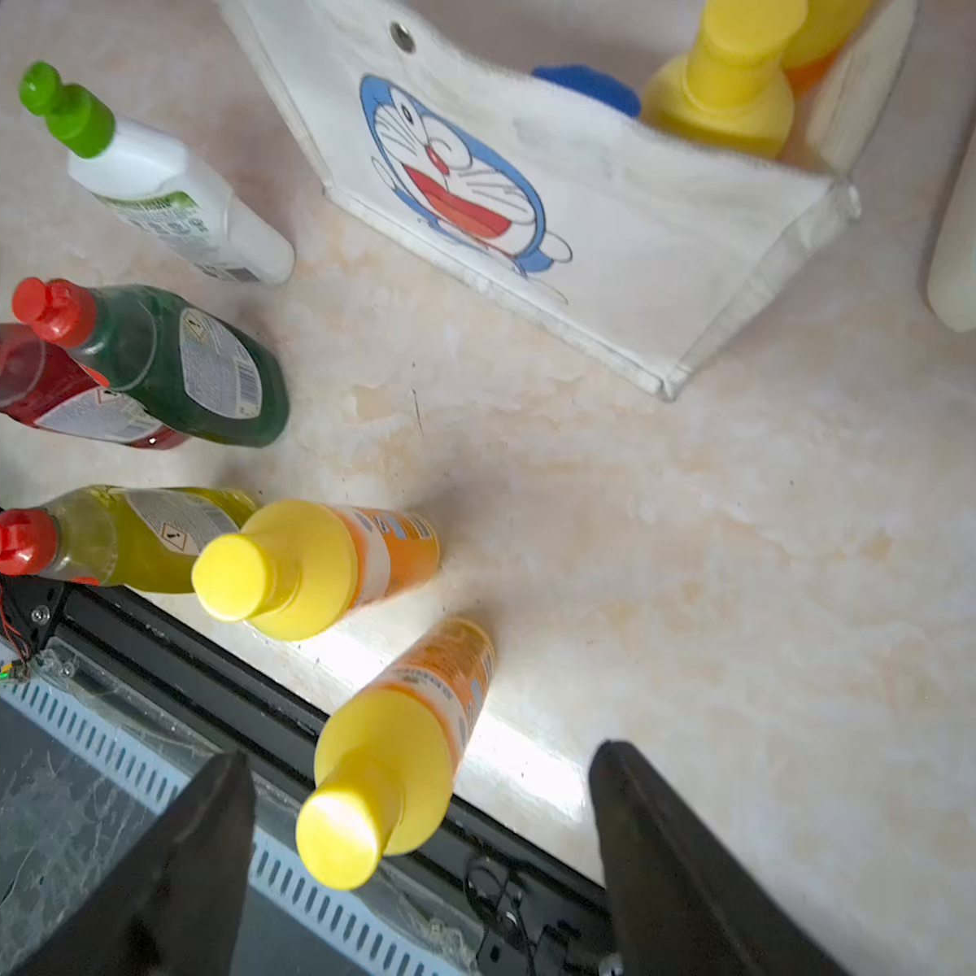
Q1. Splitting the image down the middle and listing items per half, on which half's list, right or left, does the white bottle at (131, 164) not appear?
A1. right

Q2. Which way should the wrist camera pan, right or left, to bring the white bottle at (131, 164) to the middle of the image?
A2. left

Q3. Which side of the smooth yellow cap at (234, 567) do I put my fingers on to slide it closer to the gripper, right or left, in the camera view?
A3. left

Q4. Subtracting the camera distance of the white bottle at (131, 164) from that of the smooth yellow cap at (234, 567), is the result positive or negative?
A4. negative

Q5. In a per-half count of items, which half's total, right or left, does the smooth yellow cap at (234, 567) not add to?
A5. right

